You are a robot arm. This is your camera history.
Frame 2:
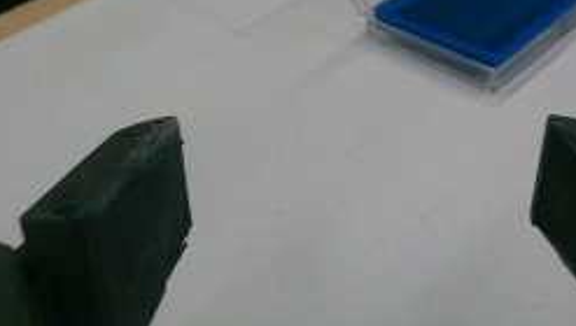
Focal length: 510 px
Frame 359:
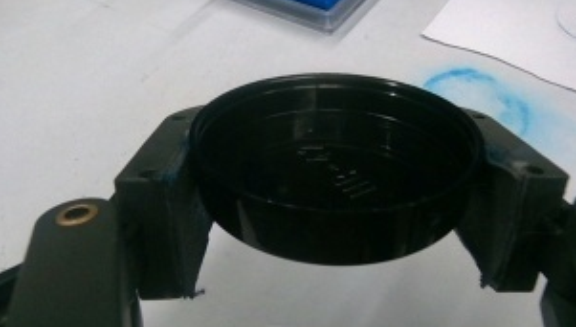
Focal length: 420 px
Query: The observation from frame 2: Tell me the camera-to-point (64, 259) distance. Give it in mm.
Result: The camera is 75 millimeters from point (64, 259).
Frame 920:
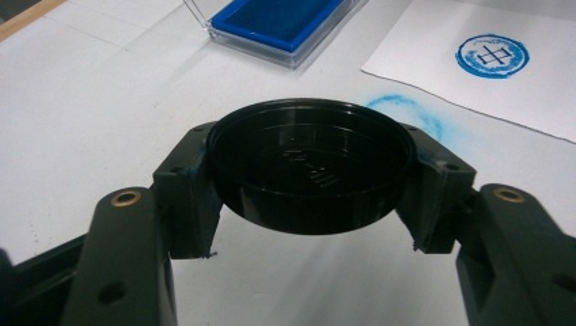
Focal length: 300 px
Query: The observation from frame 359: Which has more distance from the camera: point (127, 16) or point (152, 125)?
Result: Point (127, 16), it's more distant.
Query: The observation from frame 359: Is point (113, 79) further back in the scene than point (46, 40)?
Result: No.
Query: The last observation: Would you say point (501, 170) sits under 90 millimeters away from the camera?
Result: No.
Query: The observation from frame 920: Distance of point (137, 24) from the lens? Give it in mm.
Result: Its depth is about 284 millimeters.
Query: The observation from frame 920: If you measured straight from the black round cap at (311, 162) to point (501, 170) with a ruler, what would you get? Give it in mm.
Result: Around 121 millimeters.
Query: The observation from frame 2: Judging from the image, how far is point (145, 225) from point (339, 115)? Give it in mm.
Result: Roughly 172 millimeters in a straight line.
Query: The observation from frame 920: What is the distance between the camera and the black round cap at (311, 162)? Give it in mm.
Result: Its depth is about 85 millimeters.
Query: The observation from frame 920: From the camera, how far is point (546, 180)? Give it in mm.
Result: Close to 143 millimeters.
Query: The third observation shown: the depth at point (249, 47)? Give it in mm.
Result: I'd say 228 millimeters.
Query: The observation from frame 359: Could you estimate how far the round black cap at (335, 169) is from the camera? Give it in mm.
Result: About 88 millimeters from the camera.
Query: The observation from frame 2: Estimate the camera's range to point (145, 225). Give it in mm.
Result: I'd estimate 89 millimeters.
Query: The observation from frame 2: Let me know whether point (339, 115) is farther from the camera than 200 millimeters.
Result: Yes.
